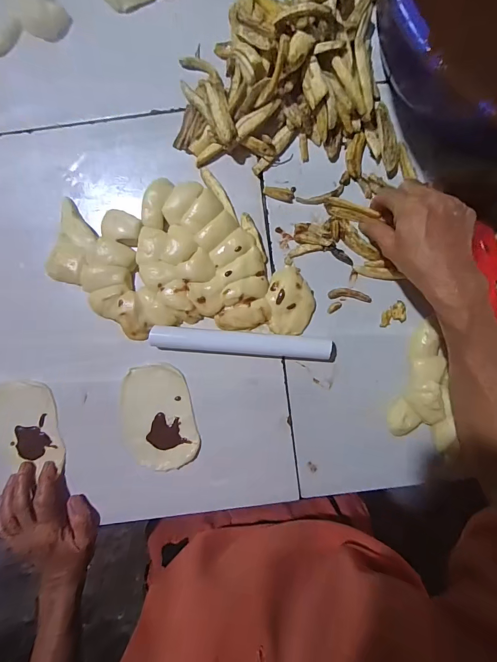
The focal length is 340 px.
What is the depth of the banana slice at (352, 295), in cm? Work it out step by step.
Edges: (327, 294), (371, 298)
Physical size ≈ 5.3 cm
Apparent size = √((371 - 327)² + (298 - 294)²) = 44 px
Depth = focal length · physical size / apparent size = 340 · 5.3 / 44 = 41.0 cm
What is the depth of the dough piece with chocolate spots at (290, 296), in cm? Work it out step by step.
Edges: (292, 265), (292, 336)
Physical size ≈ 8.6 cm
Apparent size = 336 - 265 = 71 px
Depth = focal length · physical size / apparent size = 340 · 8.6 / 71 = 41.2 cm
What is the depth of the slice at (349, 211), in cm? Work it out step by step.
Edges: (325, 201), (380, 218)
Physical size ≈ 6.9 cm
Apparent size = √((380 - 325)² + (218 - 201)²) = 58 px
Depth = focal length · physical size / apparent size = 340 · 6.9 / 58 = 40.4 cm
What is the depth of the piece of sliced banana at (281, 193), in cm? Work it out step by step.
Edges: (263, 192), (294, 193)
Physical size ≈ 3.8 cm
Apparent size = √((294 - 263)² + (193 - 192)²) = 31 px
Depth = focal length · physical size / apparent size = 340 · 3.8 / 31 = 41.7 cm
